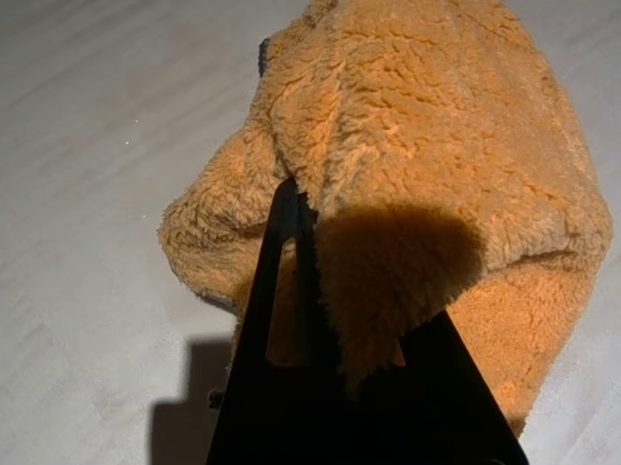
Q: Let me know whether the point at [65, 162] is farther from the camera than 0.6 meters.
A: no
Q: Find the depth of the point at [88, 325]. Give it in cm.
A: Roughly 24.2 centimeters.
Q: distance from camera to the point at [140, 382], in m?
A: That's 0.235 meters.
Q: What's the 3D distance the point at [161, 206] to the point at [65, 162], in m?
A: Around 0.053 meters, point to point.
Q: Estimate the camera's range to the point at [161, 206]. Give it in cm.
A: Its depth is about 25.4 centimeters.
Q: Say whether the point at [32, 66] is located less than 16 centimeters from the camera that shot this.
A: no
